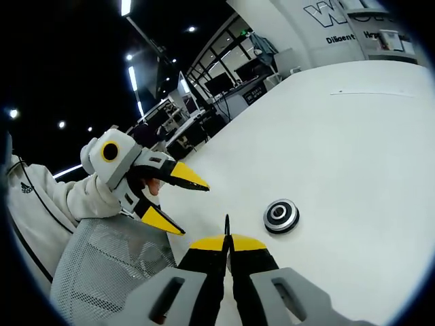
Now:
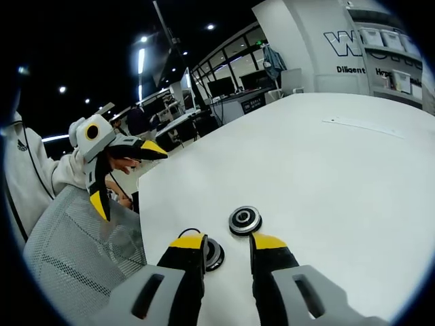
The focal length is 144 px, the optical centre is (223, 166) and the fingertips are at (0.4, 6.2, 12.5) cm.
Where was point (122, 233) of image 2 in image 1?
[151, 248]
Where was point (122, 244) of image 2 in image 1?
[154, 259]
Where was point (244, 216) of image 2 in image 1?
[279, 211]
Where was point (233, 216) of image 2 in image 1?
[267, 214]
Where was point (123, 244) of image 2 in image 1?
[155, 259]
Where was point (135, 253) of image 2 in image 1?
[168, 265]
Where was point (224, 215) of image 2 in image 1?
[258, 213]
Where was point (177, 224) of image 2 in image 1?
[208, 231]
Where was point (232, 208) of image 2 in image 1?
[265, 205]
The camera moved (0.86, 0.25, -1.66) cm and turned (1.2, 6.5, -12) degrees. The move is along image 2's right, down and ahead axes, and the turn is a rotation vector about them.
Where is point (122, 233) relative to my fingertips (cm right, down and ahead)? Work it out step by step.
In image 1: (151, 248)
Lens distortion: too large to triangulate
Estimated depth ≈ 22.2 cm
Right of the camera ≈ -21.3 cm
Down from the camera ≈ 14.0 cm
From the fingertips = (right, down, depth) − fingertips = (-21.3, 14.0, 22.2) − (0.4, 6.2, 12.5) = (-21.7, 7.8, 9.7) cm
Between the fingers? no
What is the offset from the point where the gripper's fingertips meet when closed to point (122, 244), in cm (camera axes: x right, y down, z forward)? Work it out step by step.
In image 1: (154, 259)
Lens distortion: too large to triangulate
Estimated depth ≈ 20.1 cm
Right of the camera ≈ -19.9 cm
Down from the camera ≈ 15.3 cm
From the fingertips = (right, down, depth) − fingertips = (-19.9, 15.3, 20.1) − (0.4, 6.2, 12.5) = (-20.3, 9.1, 7.6) cm
Between the fingers? no
